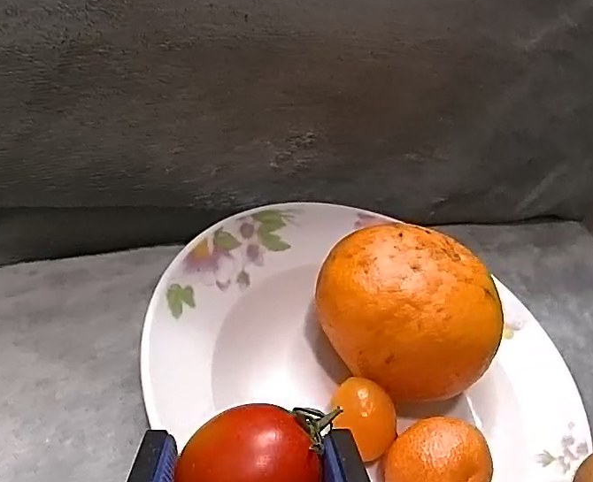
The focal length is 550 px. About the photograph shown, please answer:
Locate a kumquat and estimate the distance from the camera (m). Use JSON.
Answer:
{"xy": [366, 417], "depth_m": 0.174}

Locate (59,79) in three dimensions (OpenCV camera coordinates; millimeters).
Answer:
(-72, -53, 154)

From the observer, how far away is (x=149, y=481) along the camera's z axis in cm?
9.4

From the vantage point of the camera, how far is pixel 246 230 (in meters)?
0.218

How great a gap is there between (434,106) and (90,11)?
0.553ft

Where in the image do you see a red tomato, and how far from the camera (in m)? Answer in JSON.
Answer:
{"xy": [249, 472], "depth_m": 0.104}

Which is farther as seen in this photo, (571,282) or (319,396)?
(571,282)

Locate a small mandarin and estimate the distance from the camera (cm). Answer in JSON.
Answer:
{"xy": [439, 472], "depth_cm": 15.6}

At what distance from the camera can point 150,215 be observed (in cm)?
22.4

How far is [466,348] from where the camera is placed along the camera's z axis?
0.179 metres

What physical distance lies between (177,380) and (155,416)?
20mm

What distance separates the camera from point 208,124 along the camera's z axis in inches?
7.86

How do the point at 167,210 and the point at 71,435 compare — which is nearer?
the point at 71,435

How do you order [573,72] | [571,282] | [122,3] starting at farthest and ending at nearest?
1. [571,282]
2. [573,72]
3. [122,3]

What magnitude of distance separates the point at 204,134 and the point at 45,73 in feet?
0.223

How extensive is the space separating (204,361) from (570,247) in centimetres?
30.9

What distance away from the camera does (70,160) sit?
180 millimetres

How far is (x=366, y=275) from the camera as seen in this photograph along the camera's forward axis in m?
0.183

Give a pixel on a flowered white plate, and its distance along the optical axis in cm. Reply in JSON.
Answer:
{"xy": [225, 338], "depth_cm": 19.1}

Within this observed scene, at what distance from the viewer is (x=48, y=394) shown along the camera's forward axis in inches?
6.49

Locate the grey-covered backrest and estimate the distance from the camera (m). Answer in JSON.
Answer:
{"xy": [83, 11], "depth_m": 0.143}

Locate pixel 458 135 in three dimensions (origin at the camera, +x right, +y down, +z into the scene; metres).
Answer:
(0.086, -0.057, 0.280)
